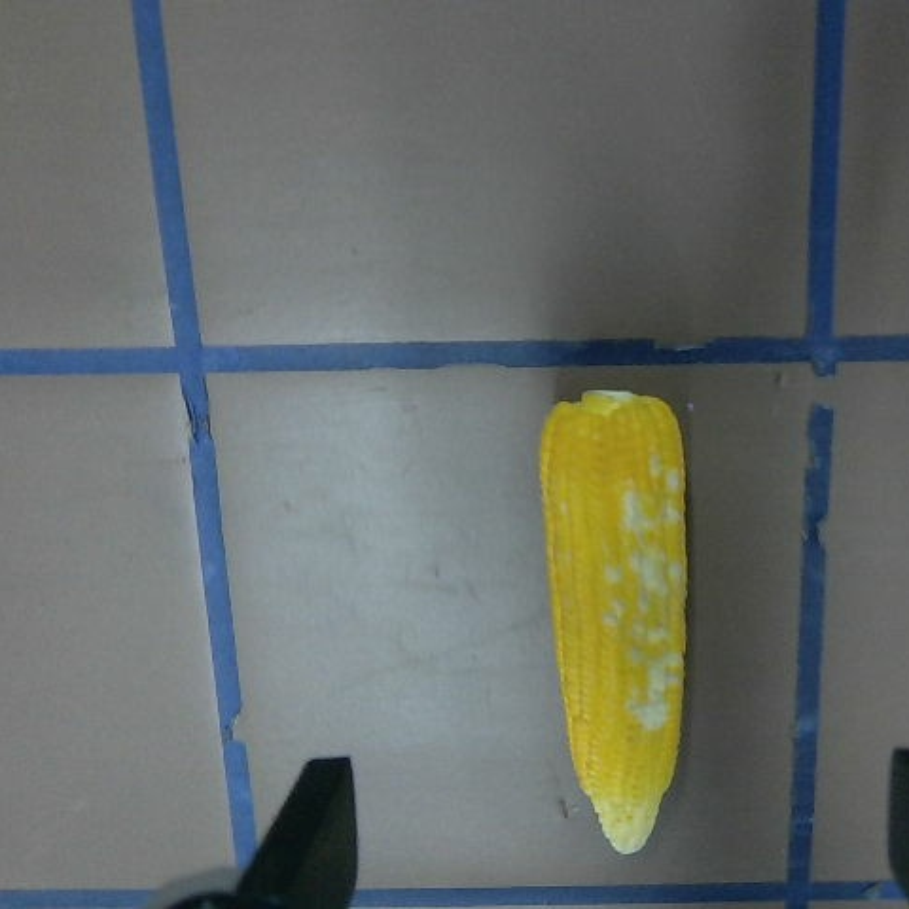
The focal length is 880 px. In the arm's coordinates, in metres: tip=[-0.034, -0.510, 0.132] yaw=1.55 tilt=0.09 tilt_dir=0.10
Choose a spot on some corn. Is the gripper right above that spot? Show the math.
Corn: at (610, 445)
Spot straight below the gripper: (580, 538)
Offset right in the image ≈ 0.011 m
Offset up in the image ≈ 0.032 m
Image right, in the arm's axes = (cos(yaw), sin(yaw)) = (cos(1.55), sin(1.55)) = (0.021, 1.000)
Image up, in the arm's axes = (-sin(yaw), cos(yaw)) = (-1.000, 0.021)
Move = offset right · image right + offset up · image up = 0.011 · (0.021, 1.000) + 0.032 · (-1.000, 0.021) = (-0.032, 0.012) m
Target = tip + move = (-0.034, -0.510) + (-0.032, 0.012) = (-0.066, -0.498) m
Distance to move = √((-0.032)² + 0.012²) = 0.034 m
Lined up (within 0.02 m)? 0.034 ≥ 0.02, so no
